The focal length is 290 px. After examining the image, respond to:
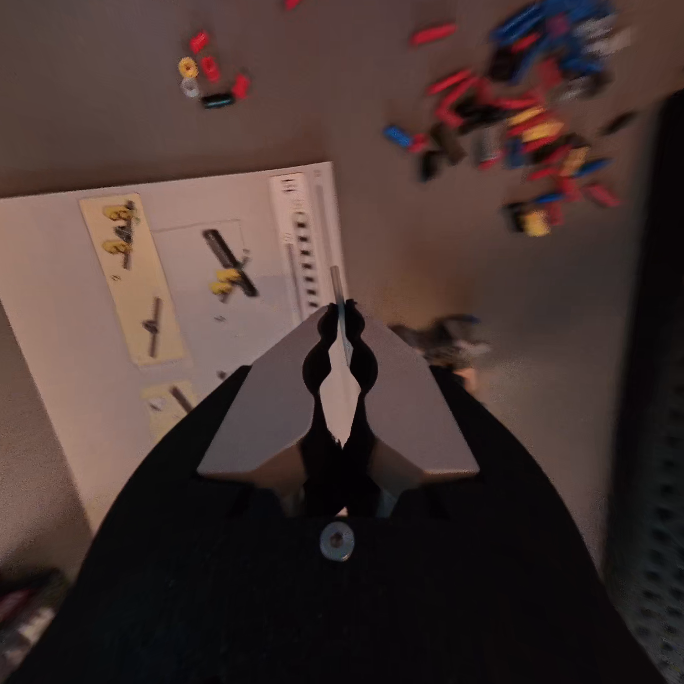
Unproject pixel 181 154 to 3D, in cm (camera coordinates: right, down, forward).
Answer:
(-8.9, -10.4, 15.9)

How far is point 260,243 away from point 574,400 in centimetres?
26.2

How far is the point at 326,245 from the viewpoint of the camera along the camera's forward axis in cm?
17.7

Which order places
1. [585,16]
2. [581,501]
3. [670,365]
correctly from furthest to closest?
[581,501]
[670,365]
[585,16]

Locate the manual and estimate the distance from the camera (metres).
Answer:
[55,296], 0.165 metres

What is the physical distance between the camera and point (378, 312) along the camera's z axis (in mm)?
194

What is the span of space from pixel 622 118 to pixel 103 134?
1.014ft

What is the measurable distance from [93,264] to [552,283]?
294mm

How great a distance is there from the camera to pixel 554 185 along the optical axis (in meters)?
0.19

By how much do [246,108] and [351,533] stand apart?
20.3cm

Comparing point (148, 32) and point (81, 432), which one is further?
point (81, 432)

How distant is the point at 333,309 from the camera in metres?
0.13

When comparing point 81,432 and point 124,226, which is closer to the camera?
point 124,226

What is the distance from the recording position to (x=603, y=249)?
203mm

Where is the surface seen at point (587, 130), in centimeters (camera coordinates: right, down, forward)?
(15.7, -13.6, 18.4)

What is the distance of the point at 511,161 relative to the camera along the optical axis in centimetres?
18.2

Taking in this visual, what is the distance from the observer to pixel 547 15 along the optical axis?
0.534ft

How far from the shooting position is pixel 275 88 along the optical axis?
15.8 centimetres
